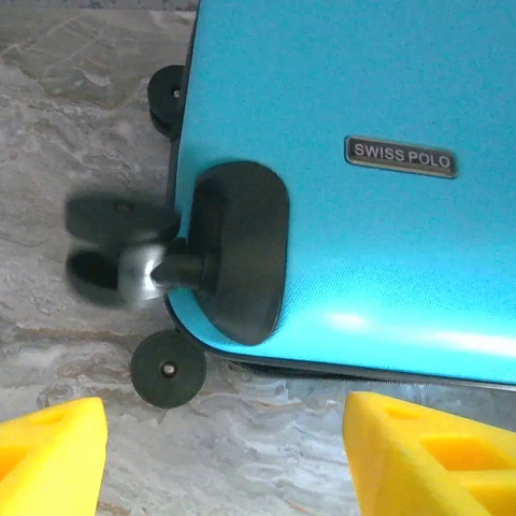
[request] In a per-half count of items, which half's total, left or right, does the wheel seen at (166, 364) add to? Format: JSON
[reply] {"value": "left"}
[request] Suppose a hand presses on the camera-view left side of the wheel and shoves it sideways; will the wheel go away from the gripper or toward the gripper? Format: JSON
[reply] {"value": "toward the gripper"}
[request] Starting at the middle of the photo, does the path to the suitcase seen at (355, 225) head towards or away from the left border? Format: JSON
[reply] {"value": "away from"}
